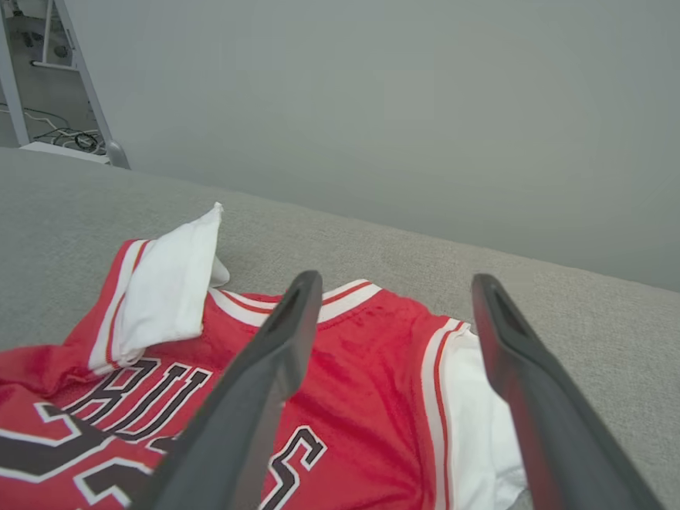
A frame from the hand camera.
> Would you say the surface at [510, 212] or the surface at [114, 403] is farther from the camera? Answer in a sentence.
The surface at [510, 212] lies farther out.
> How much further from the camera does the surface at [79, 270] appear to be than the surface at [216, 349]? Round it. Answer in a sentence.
It's 8 cm farther away.
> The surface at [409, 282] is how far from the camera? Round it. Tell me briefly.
Close to 34 cm.
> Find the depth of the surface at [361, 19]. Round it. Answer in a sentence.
It's 48 cm away.
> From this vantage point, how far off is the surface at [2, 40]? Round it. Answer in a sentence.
It's about 102 cm away.
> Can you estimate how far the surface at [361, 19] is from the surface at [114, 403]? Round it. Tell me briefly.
Somewhere around 49 cm.
